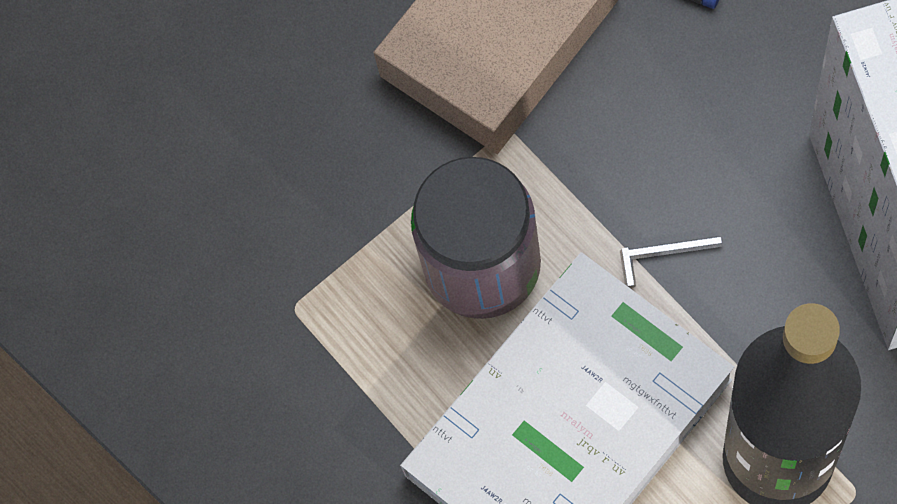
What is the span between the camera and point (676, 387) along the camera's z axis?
1.45 m

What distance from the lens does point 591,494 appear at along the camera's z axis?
143.0 cm

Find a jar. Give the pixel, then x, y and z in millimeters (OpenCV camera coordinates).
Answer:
[476, 237], at (19, -10, 1411)

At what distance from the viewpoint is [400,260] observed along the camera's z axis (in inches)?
60.31

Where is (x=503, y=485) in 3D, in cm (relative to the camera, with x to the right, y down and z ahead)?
(3.7, 15.7, 143.7)

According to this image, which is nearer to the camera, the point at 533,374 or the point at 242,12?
the point at 533,374

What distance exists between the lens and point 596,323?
1.47m

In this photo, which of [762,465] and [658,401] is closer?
[762,465]

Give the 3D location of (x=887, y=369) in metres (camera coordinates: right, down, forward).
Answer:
(0.304, 0.082, 1.476)

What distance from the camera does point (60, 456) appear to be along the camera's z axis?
241.7 centimetres

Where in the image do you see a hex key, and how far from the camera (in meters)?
(661, 250), 1.510 meters

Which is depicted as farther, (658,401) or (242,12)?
(242,12)

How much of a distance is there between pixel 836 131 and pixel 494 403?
296 millimetres

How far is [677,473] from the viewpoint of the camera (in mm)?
1464

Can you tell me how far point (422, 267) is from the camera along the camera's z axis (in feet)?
4.85

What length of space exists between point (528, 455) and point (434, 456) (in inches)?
2.49

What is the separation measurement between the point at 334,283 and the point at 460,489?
0.19 m

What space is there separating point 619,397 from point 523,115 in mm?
230

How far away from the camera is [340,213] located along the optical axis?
154.8 cm
